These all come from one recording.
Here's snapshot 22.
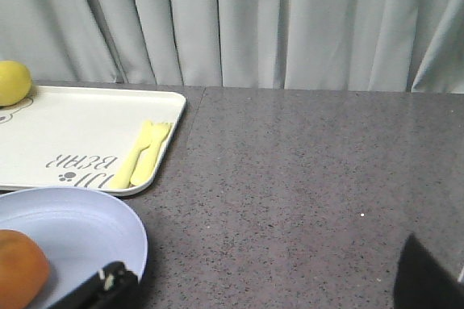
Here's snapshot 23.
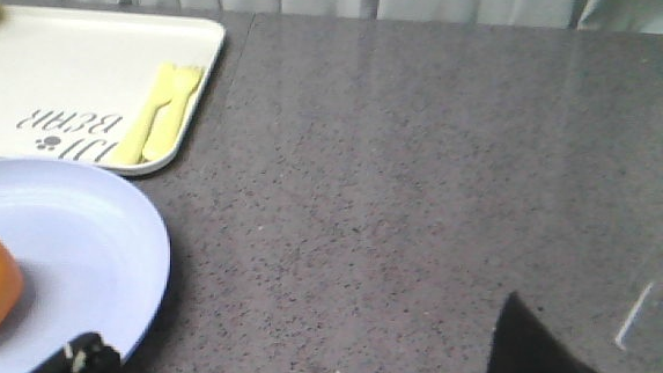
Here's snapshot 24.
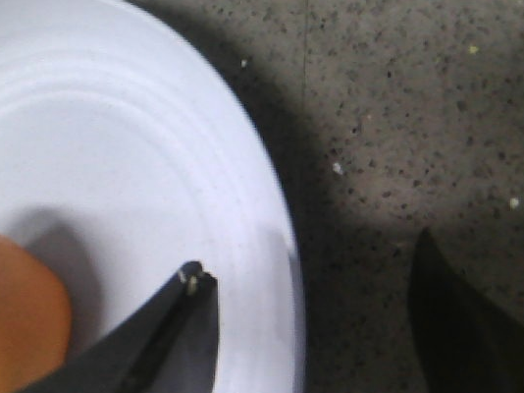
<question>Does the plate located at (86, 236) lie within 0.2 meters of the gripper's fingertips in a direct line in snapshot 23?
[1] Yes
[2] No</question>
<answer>[2]</answer>
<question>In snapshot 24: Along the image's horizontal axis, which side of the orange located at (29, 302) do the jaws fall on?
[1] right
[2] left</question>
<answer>[1]</answer>
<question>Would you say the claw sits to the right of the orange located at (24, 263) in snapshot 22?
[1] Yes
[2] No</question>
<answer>[1]</answer>
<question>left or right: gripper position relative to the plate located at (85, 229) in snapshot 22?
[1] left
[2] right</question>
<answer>[2]</answer>
